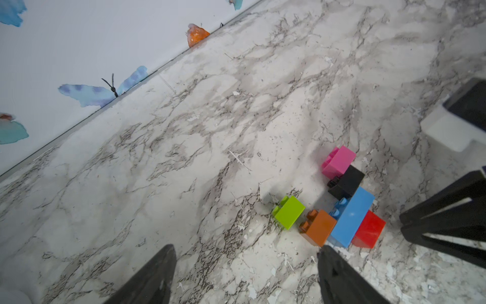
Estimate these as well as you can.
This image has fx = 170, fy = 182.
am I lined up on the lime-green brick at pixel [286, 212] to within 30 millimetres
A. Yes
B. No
B. No
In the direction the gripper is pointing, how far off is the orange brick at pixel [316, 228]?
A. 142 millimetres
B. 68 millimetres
B. 68 millimetres
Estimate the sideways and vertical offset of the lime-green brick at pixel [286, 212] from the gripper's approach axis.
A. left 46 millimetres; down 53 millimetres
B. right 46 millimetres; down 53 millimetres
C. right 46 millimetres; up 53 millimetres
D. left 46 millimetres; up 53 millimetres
B. right 46 millimetres; down 53 millimetres
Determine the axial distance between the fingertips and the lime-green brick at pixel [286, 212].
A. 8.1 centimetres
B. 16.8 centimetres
A. 8.1 centimetres
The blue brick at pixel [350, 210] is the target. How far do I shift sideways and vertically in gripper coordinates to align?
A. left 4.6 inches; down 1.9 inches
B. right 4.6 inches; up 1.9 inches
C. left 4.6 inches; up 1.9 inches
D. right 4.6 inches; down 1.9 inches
D. right 4.6 inches; down 1.9 inches
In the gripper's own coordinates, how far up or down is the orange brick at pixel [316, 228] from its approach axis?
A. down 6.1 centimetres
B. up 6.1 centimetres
A. down 6.1 centimetres
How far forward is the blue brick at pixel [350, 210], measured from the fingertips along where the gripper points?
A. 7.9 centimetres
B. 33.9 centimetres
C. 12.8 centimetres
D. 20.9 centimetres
A. 7.9 centimetres
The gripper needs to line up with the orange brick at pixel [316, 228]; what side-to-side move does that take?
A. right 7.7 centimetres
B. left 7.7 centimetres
A. right 7.7 centimetres
